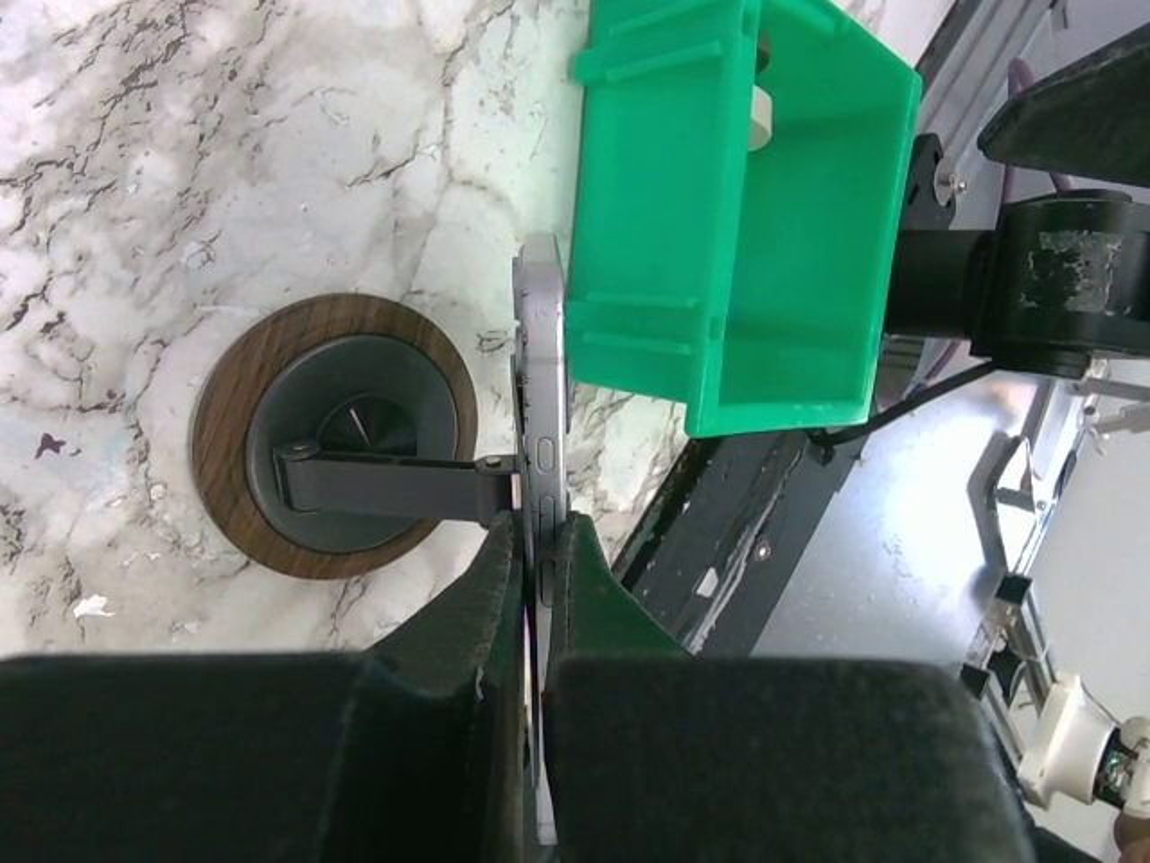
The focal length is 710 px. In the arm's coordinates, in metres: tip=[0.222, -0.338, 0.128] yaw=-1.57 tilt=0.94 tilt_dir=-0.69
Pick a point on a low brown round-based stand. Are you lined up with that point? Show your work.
Low brown round-based stand: at (284, 337)
Spot straight below the gripper: (421, 479)
Offset right in the image ≈ -0.017 m
Offset up in the image ≈ 0.037 m
Image right, in the arm's axes = (cos(yaw), sin(yaw)) = (cos(-1.57), sin(-1.57)) = (0.001, -1.000)
Image up, in the arm's axes = (-sin(yaw), cos(yaw)) = (1.000, 0.001)
Move = offset right · image right + offset up · image up = -0.017 · (0.001, -1.000) + 0.037 · (1.000, 0.001) = (0.037, 0.017) m
Goal = tip + move = (0.222, -0.338) + (0.037, 0.017) = (0.259, -0.321) m
Distance to move = √(0.037² + 0.017²) = 0.041 m
Lined up (within 0.02 m)? 0.041 ≥ 0.02, so no
